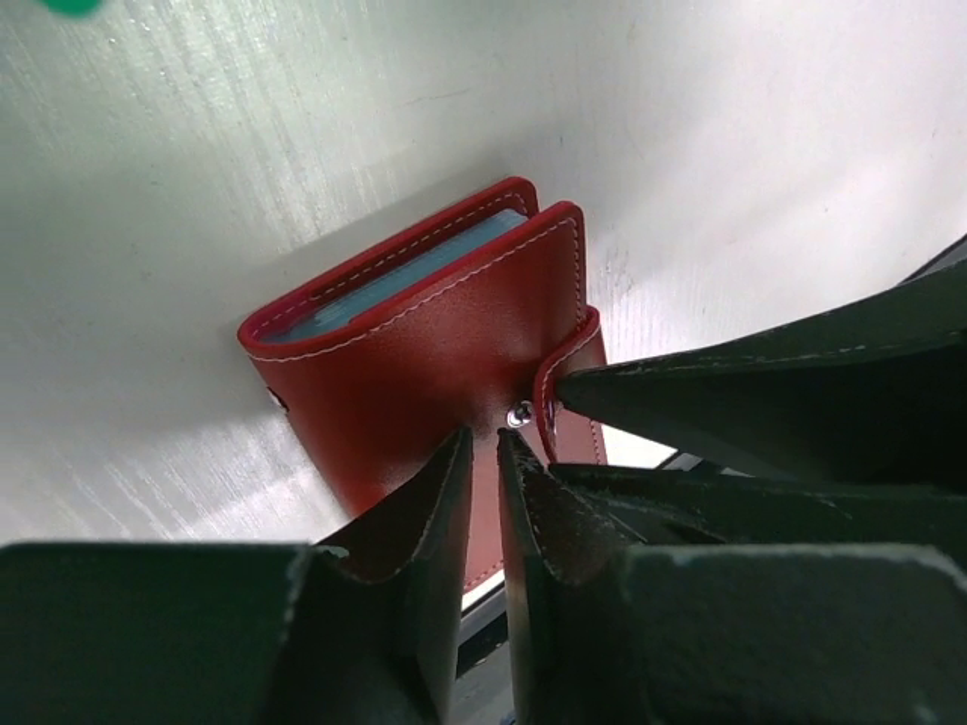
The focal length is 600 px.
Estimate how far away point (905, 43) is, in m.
0.203
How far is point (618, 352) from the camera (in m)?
0.197
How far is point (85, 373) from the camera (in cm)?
10.6
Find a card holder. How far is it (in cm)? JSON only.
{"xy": [431, 340], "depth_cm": 12.8}
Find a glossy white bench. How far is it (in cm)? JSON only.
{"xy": [726, 136], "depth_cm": 17.5}
